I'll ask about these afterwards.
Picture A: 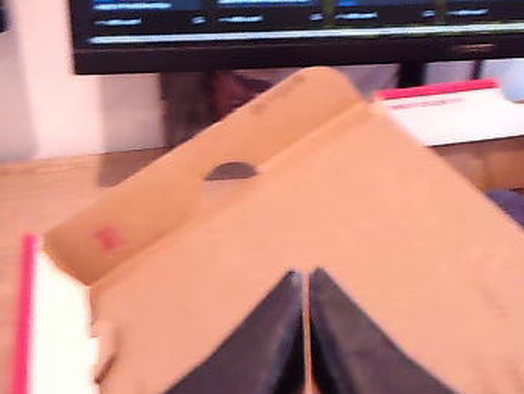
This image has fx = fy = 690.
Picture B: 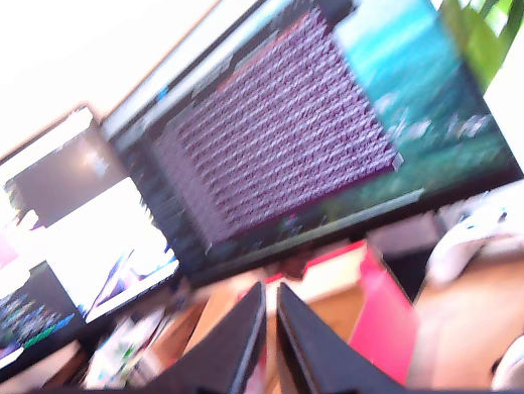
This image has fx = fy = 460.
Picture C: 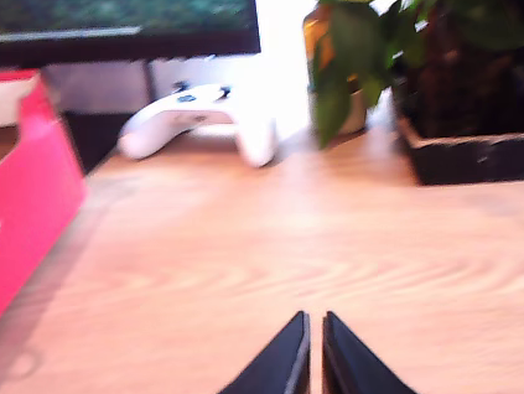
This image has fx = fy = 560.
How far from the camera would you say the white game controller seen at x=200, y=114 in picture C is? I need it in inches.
21.3 in
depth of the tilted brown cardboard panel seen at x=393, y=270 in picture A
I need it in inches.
11.4 in
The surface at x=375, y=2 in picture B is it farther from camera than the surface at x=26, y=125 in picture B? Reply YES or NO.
NO
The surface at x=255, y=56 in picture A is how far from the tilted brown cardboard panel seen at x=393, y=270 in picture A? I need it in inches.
8.9 in
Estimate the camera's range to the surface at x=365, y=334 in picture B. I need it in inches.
16.2 in
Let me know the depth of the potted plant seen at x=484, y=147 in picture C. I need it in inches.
16.5 in
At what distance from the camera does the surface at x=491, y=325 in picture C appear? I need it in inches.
12.1 in
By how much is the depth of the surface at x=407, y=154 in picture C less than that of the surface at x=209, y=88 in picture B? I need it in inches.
4.7 in
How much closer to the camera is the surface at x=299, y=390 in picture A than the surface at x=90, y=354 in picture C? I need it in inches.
8.5 in
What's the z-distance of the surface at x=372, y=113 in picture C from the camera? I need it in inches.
23.5 in
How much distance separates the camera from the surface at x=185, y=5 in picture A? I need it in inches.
17.5 in
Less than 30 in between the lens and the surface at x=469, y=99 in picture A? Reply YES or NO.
YES
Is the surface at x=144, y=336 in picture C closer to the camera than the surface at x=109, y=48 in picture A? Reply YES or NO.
YES
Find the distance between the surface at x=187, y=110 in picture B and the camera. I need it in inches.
24.9 in
